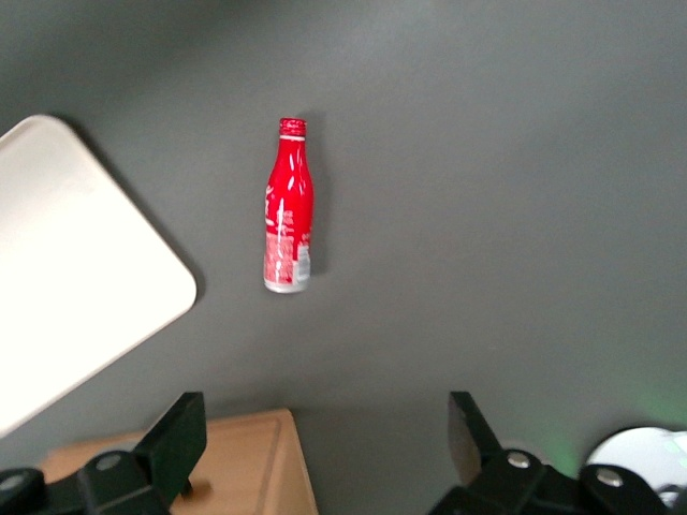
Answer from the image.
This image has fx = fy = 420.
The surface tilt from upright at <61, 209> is 90°.
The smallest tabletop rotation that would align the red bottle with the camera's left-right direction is 87°.
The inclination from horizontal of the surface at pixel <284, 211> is 3°.
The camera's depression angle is 74°.
